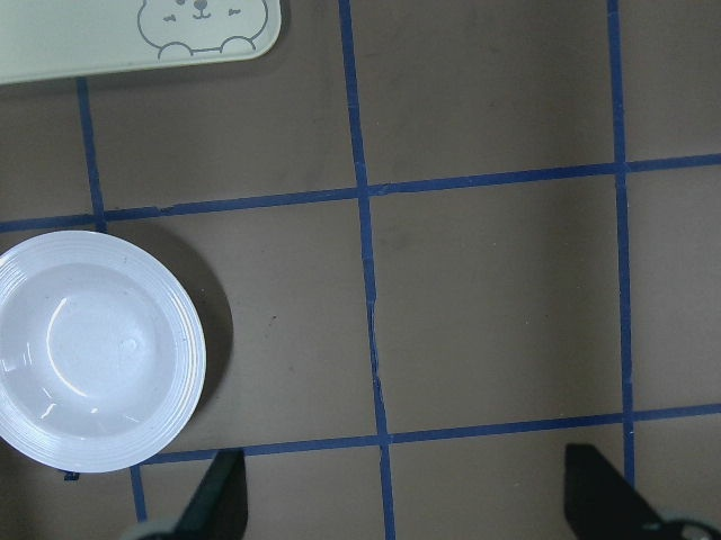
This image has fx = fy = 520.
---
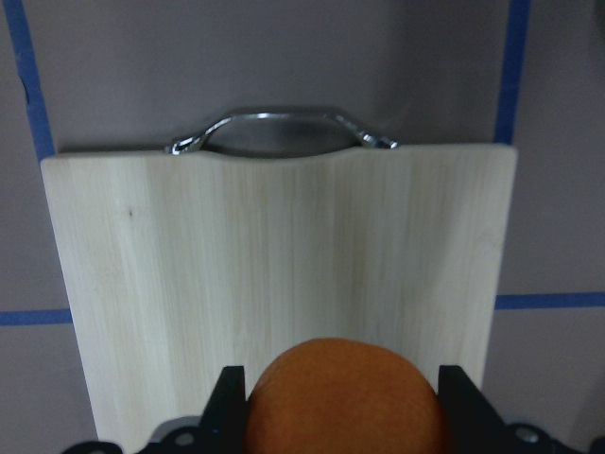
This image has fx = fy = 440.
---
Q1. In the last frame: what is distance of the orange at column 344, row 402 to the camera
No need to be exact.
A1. around 13 cm

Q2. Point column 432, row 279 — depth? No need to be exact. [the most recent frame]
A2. around 28 cm

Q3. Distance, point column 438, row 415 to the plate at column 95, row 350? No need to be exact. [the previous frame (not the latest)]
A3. around 33 cm

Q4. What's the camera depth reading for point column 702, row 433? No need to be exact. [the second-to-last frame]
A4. around 51 cm

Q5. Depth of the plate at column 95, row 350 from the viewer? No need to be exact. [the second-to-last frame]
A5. around 49 cm

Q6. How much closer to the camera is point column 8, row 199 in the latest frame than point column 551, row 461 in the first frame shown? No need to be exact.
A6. 24 cm

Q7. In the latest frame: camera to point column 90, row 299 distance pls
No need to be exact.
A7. around 28 cm

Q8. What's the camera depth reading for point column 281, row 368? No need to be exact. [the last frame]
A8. around 15 cm

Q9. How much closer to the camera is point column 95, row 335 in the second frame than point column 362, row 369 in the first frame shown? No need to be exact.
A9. 21 cm

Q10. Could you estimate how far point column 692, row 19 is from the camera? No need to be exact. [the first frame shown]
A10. around 47 cm

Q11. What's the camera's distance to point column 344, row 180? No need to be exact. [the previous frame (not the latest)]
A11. around 48 cm

